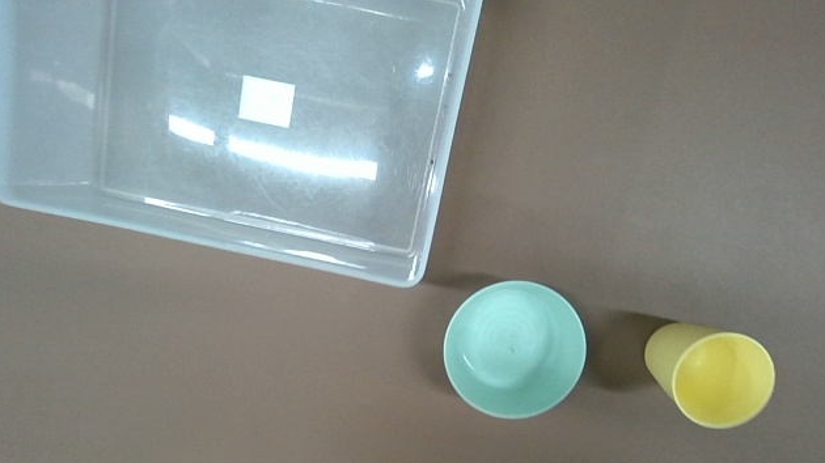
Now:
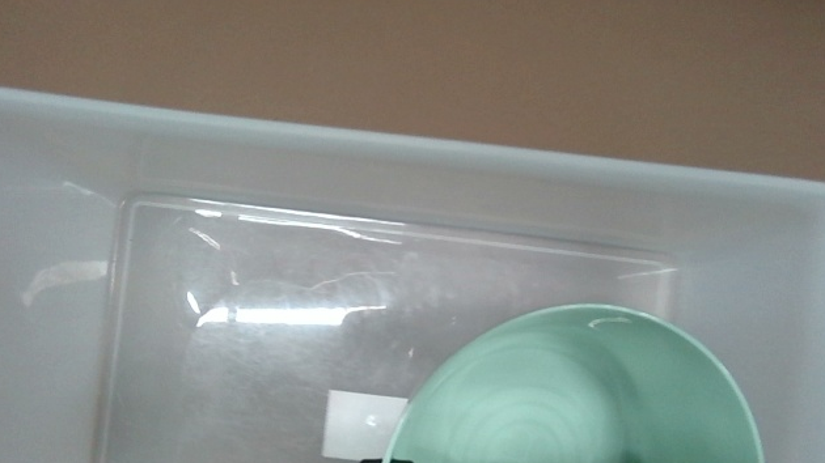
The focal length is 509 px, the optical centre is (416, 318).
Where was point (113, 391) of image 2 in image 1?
[109, 65]
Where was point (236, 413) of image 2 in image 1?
[185, 86]
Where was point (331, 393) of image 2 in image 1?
[244, 77]
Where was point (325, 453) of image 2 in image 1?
[239, 116]
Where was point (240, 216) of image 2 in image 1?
out of view
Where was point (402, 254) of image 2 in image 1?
out of view
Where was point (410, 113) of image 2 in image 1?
out of view
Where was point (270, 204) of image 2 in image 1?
out of view
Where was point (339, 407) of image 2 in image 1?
[249, 86]
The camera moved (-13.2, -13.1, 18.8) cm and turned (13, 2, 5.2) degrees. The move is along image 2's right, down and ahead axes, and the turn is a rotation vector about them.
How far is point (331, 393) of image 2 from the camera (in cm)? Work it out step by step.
Same point in image 1: (244, 77)
Lens distortion: small
Without the rotation = (244, 77) rotated by (-13, -2, -5.2) degrees = (222, 220)
Disparity in y = 220 - 393 = -173 px
Pixels from centre = 220 - 318 = -98 px
Depth = (focal length * move down - pixels from centre * move ahead) / disparity = (509 * (-13.1) - (-98) * 18.8) / (-173) = (-6667.9 - (-1842.4)) / (-173) = -4825.5 / (-173) = 27.9 cm
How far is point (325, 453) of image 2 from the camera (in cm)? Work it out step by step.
Same point in image 1: (239, 116)
Lens distortion: small
Without the rotation = (239, 116) rotated by (-13, -2, -5.2) degrees = (218, 255)
Disparity in y = 255 - 453 = -198 px
Pixels from centre = 255 - 318 = -63 px
Depth = (focal length * move down - pixels from centre * move ahead) / disparity = (509 * (-13.1) - (-63) * 18.8) / (-198) = (-6667.9 - (-1184.4)) / (-198) = -5483.5 / (-198) = 27.7 cm
